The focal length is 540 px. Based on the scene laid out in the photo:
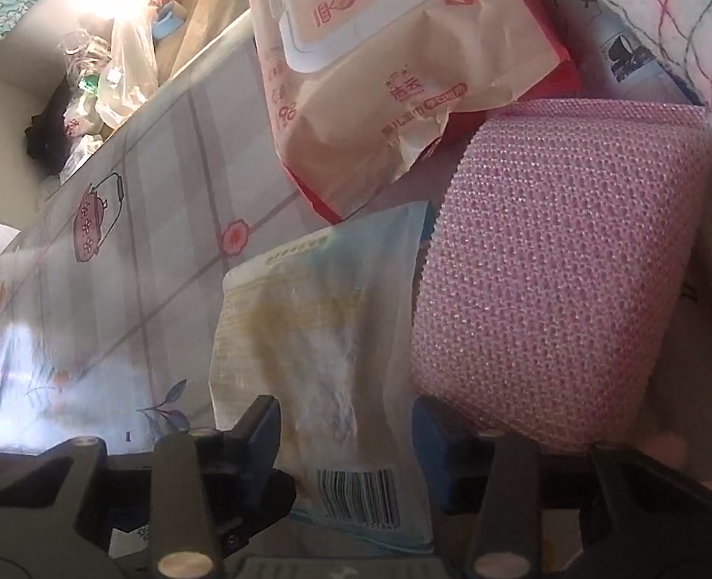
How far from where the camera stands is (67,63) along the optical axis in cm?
147.8

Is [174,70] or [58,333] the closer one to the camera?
[58,333]

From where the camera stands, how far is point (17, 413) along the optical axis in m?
0.426

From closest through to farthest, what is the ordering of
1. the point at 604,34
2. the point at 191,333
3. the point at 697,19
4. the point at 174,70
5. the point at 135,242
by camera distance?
the point at 697,19 < the point at 604,34 < the point at 191,333 < the point at 135,242 < the point at 174,70

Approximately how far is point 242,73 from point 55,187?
147.1 centimetres

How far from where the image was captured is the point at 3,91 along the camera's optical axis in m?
1.513

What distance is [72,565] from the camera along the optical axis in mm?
52

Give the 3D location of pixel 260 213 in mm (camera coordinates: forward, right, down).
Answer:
(292, -52, -42)

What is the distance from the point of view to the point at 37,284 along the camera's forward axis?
1.467 feet

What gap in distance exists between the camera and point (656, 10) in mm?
112

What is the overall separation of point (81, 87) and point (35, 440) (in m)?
1.377

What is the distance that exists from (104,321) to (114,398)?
62 millimetres

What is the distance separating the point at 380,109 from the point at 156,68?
1430 mm

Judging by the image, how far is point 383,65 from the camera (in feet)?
0.610

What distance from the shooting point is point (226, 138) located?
32.8 centimetres

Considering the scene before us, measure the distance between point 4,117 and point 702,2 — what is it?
195.4 cm

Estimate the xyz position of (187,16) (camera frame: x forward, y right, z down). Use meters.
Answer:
(1.404, -0.497, -0.813)

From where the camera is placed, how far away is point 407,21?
7.21 inches

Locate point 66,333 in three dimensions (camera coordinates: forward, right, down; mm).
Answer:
(389, -232, 36)

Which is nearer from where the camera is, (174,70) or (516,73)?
(516,73)

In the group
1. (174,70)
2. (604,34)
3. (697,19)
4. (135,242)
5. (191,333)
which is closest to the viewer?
(697,19)

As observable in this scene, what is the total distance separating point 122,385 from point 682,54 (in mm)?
345
